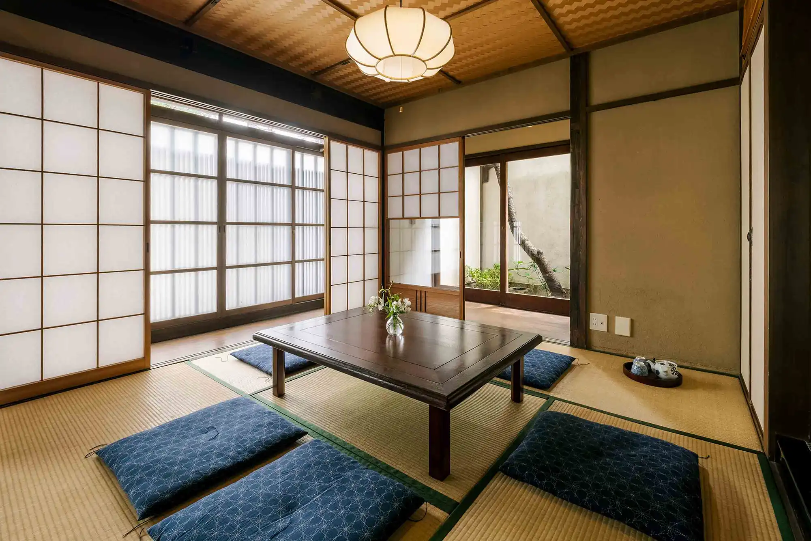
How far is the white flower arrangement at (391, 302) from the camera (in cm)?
253.3
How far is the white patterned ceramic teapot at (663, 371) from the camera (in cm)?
275.2
